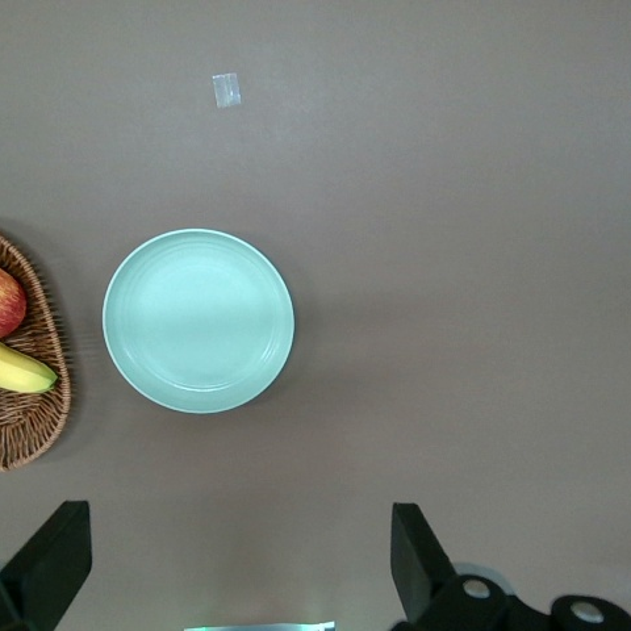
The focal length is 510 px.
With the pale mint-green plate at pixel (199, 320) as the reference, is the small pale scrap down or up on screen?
up
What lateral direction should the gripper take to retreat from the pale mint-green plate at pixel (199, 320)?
right
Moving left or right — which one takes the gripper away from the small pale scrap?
right
